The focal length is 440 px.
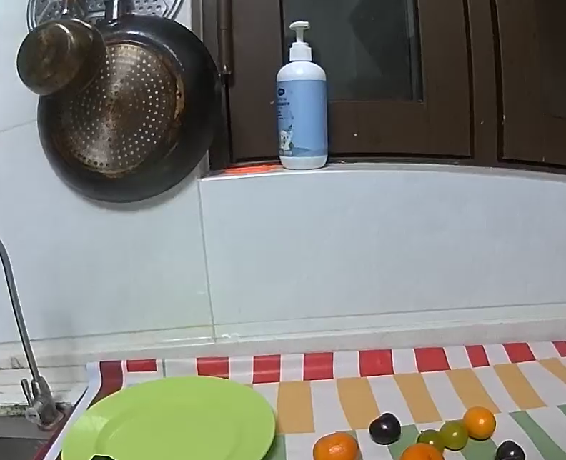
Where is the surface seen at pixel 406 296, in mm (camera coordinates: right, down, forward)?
(161, 84, 552)

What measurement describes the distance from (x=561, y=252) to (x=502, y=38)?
0.329m

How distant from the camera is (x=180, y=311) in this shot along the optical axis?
54.5 centimetres

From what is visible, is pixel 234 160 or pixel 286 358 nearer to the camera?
pixel 286 358

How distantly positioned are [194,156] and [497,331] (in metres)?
0.455

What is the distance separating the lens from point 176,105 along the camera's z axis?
0.457m

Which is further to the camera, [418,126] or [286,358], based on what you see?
[418,126]

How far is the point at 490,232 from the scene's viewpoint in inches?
21.24

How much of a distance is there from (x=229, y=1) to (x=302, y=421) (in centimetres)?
53.3

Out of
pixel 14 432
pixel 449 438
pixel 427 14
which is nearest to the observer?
pixel 449 438

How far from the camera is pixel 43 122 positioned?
459 millimetres

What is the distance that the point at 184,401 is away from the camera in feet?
1.513

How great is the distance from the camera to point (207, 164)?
0.562 metres

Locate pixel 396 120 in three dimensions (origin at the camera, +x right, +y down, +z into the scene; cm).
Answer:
(15.1, -15.6, 58.1)

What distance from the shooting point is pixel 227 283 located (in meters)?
0.541

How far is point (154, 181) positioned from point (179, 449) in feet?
0.964

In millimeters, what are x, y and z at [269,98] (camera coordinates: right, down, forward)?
(-20, -177, 569)

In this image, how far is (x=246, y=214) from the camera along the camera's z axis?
0.526 metres

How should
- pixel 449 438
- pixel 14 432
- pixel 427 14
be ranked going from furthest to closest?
pixel 427 14 → pixel 14 432 → pixel 449 438

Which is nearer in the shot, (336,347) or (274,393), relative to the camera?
(274,393)

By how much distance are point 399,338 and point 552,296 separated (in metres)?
0.255

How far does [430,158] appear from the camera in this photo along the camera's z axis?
0.590 m

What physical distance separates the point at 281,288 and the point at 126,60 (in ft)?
1.090
